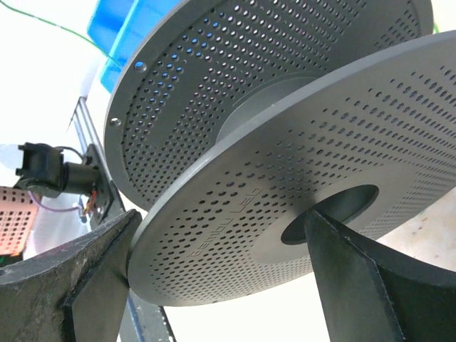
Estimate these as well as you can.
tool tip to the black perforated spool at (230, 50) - 8.3 centimeters
